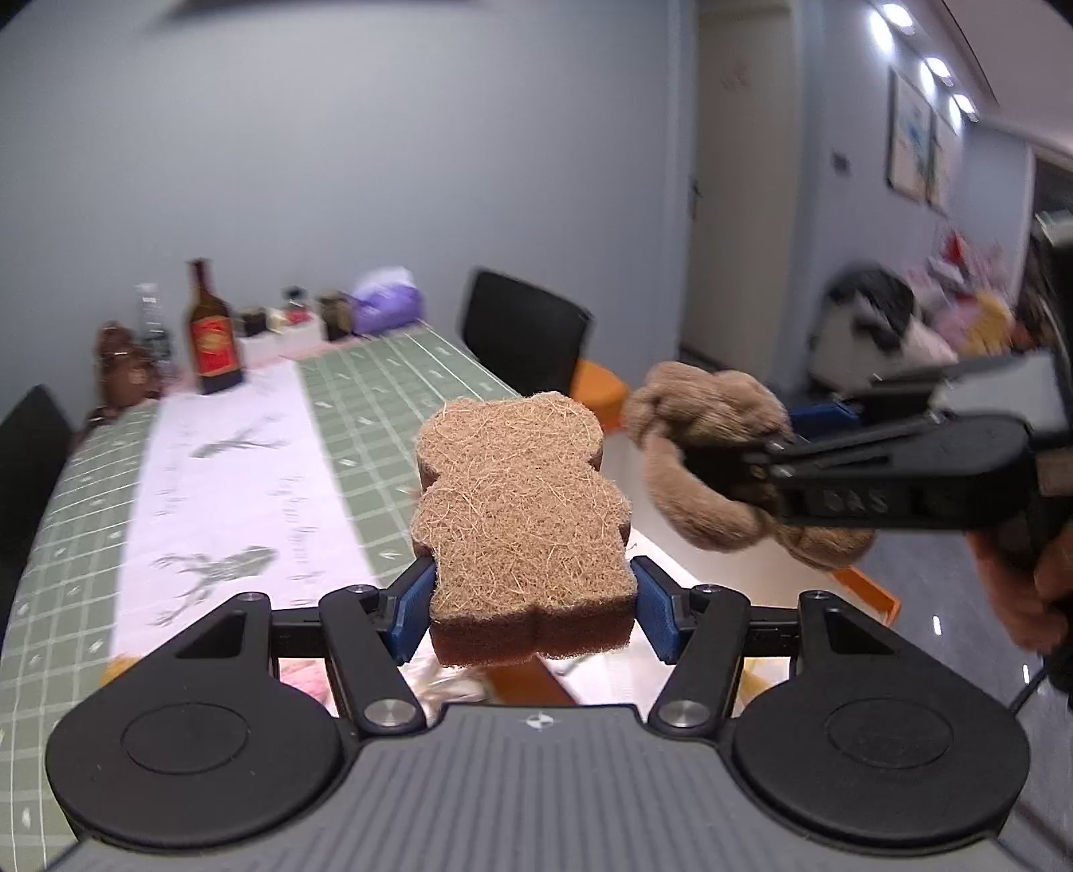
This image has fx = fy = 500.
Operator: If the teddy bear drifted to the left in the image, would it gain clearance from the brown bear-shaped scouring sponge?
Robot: no
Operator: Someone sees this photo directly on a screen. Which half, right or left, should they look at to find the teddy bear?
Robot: right
